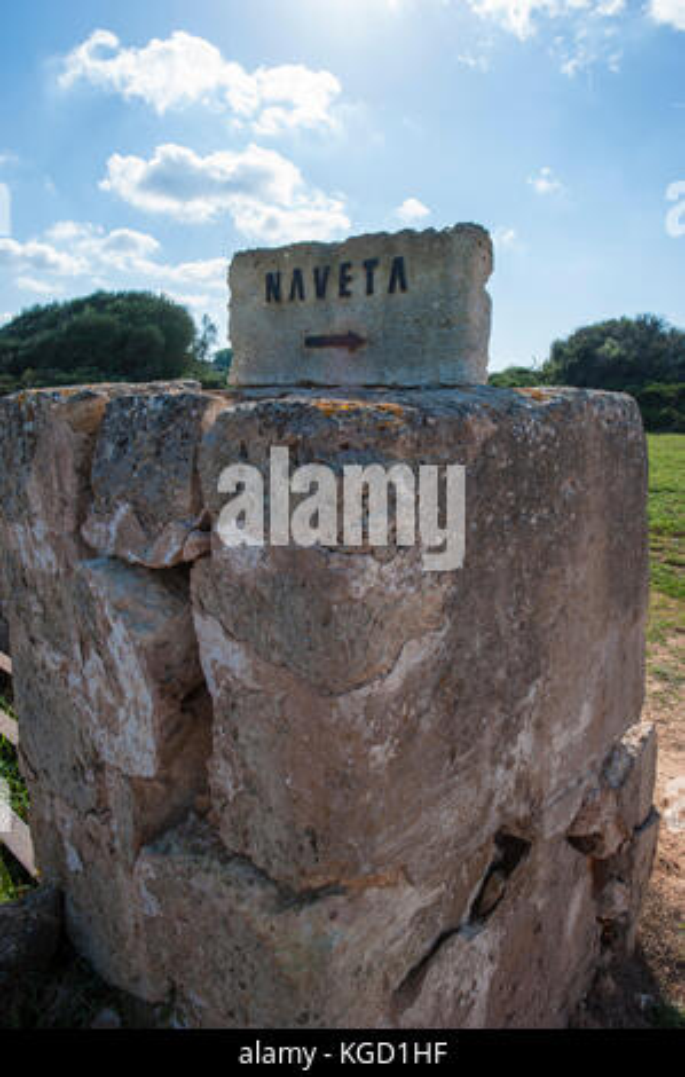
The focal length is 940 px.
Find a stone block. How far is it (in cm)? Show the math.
Position in the image: (365, 310)
Endpoints: (232, 324), (489, 299)
Apparent size = √((489 − 232)² + (324 − 299)²) = 258 px
Actual size ≈ 51.4 cm
Depth = focal length × actual size ÷ apparent size = 940 × 51.4 ÷ 258 = 187.3 cm
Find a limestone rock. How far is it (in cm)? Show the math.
Position in the image: (422, 638)
Endpoints: (257, 862), (596, 395)
Apparent size = √((596 − 257)² + (862 − 395)²) = 577 px
Actual size ≈ 80.6 cm
Depth = focal length × actual size ÷ apparent size = 940 × 80.6 ÷ 577 = 131.3 cm
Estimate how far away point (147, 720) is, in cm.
138.3
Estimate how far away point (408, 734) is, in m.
1.282
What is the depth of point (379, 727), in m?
1.231
